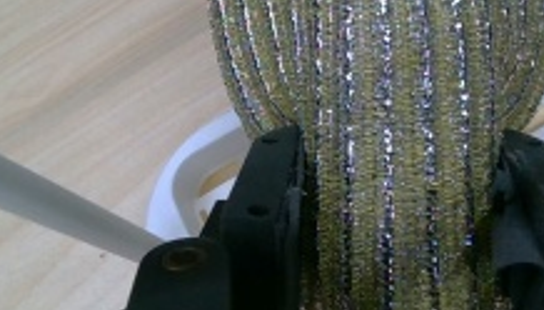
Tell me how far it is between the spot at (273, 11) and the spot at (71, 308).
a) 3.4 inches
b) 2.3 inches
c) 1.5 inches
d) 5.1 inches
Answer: d) 5.1 inches
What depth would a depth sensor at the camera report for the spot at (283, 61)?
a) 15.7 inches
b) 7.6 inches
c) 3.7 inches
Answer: c) 3.7 inches
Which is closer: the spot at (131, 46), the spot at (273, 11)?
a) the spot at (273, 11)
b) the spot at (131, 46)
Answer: a) the spot at (273, 11)
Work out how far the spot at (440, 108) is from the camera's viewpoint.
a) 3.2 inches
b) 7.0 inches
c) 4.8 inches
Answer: a) 3.2 inches
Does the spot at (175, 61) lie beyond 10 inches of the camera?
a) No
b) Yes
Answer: a) No
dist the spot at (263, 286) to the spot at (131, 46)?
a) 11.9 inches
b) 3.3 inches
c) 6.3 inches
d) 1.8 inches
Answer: c) 6.3 inches
